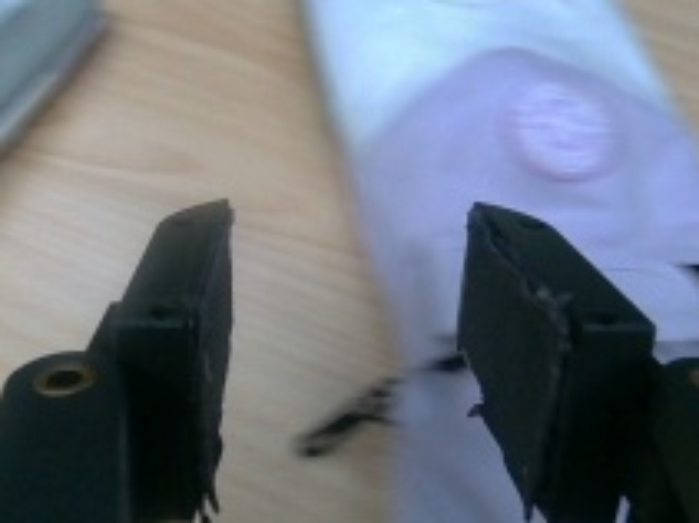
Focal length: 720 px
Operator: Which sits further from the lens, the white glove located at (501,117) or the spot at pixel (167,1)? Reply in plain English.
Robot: I think the spot at pixel (167,1).
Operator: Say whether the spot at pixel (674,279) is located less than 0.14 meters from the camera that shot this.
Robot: no
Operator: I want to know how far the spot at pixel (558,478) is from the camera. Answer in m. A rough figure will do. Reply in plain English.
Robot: Approximately 0.08 meters.
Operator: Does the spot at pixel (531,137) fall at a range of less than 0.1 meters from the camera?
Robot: no
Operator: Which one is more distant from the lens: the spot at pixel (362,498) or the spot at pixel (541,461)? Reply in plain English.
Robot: My answer is the spot at pixel (362,498).
